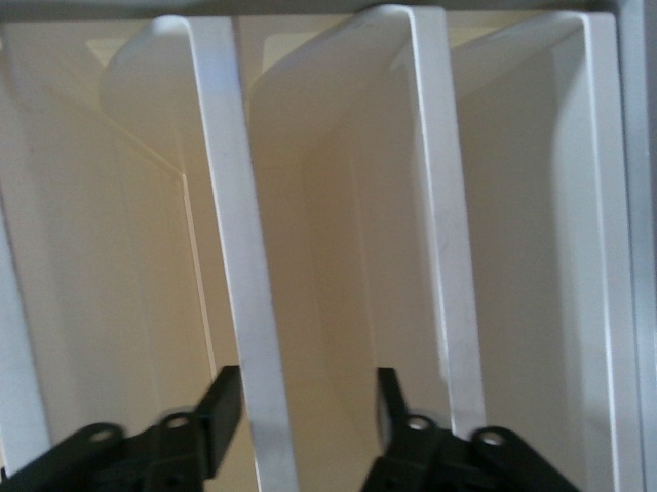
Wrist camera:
[INFO] sensor-to-surface at (585, 207) distance: 6 in
[INFO] sensor-to-surface at (104, 265) distance: 6 in
[INFO] sensor-to-surface at (475, 43) distance: 6 in
[INFO] sensor-to-surface at (469, 176) distance: 9 in
[INFO] sensor-to-surface at (398, 419) distance: 5 in
[INFO] sensor-to-surface at (609, 217) distance: 6 in
